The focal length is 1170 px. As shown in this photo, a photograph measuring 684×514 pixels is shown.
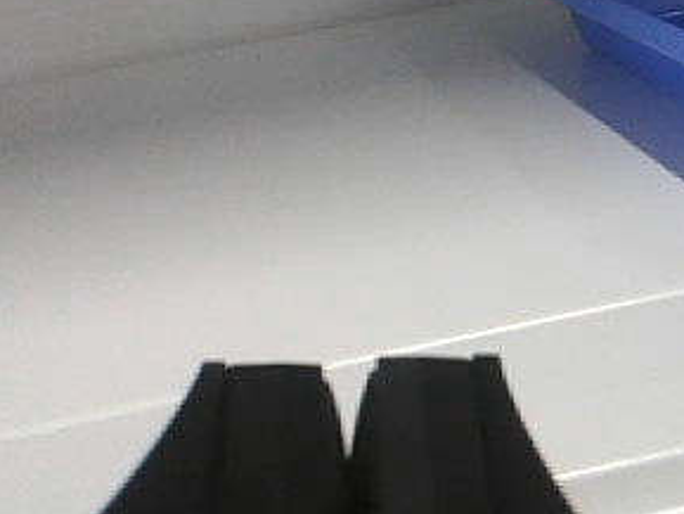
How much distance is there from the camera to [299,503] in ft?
0.306

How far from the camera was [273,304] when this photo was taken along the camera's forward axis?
286mm

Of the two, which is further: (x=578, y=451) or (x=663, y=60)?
(x=663, y=60)

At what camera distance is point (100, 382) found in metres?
0.264

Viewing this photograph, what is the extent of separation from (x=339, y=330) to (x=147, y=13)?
1.135 ft

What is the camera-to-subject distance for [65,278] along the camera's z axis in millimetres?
325

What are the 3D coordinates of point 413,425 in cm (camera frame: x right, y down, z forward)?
(0.6, 1.4, 10.1)

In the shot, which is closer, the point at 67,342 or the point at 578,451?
the point at 578,451

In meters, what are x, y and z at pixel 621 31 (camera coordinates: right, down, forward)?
(0.085, -0.068, 0.351)

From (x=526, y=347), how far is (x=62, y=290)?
0.133 metres

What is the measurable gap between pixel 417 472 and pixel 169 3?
0.505 m

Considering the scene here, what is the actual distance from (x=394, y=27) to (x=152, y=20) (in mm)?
121

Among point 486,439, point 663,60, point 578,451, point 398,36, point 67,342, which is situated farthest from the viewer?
point 398,36

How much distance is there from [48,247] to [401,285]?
122 mm

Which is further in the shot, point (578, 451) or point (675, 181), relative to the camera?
point (675, 181)

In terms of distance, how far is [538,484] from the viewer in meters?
0.097

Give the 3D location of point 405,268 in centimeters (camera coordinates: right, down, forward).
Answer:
(1.6, 0.3, 29.2)

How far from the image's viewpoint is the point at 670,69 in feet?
1.139

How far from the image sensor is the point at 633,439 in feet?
0.696

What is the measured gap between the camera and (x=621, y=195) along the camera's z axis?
1.015 ft

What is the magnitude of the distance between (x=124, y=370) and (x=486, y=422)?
17.5cm

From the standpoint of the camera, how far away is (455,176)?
1.136ft

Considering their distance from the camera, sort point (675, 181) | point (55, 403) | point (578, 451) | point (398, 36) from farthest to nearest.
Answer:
point (398, 36)
point (675, 181)
point (55, 403)
point (578, 451)
